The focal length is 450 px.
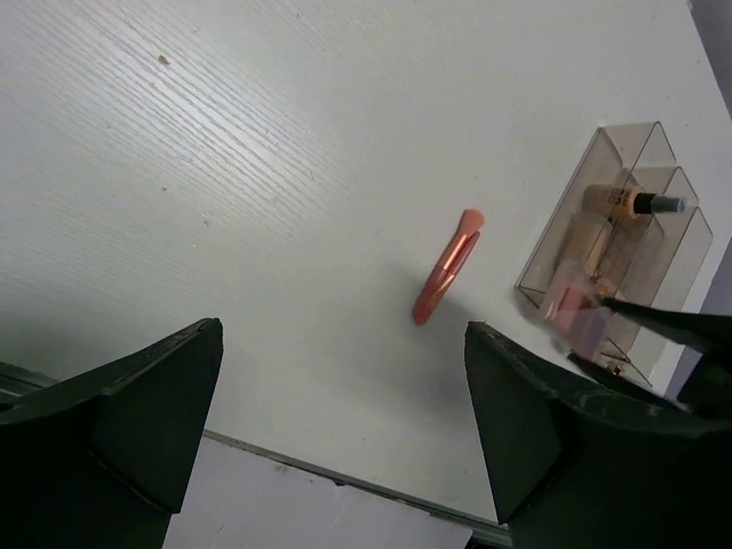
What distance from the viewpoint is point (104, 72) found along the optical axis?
0.263 meters

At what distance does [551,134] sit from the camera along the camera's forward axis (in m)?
0.479

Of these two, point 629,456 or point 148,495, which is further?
point 148,495

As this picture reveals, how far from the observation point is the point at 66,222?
26.6 centimetres

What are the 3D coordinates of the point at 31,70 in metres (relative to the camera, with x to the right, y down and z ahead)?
(-0.181, -0.116, 0.246)

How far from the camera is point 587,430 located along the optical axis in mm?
70

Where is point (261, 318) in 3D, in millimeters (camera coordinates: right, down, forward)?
(-73, 30, 342)

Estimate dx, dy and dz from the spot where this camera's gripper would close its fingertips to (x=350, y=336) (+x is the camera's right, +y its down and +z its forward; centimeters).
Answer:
(-0.1, 3.3, 23.7)

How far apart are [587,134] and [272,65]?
37.9 cm

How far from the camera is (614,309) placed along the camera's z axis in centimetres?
32.8

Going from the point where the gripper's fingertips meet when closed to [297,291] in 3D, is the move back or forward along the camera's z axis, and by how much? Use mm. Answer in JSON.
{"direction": "forward", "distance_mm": 204}

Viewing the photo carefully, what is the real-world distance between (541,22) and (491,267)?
0.249m

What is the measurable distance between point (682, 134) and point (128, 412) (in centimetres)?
77.0

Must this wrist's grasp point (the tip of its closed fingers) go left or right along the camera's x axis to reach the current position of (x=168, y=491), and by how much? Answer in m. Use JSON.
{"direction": "left", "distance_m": 0.041}

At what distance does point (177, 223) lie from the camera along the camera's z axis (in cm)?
29.9

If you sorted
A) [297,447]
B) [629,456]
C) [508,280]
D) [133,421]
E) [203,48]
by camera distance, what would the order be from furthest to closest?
1. [508,280]
2. [297,447]
3. [203,48]
4. [133,421]
5. [629,456]

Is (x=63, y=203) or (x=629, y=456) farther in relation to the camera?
(x=63, y=203)

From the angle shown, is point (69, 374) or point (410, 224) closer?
point (69, 374)

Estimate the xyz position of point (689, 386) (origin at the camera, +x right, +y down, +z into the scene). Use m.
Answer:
(0.233, 0.075, 0.312)

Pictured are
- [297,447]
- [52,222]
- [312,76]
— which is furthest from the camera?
[297,447]

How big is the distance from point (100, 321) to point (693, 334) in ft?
1.247

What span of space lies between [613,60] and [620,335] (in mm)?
320

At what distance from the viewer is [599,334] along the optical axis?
0.330 m

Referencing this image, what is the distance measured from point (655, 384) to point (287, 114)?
28.28 inches

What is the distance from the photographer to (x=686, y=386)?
31.5 centimetres

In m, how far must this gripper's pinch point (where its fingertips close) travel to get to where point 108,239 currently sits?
0.203

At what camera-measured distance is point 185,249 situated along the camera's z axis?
11.98 inches
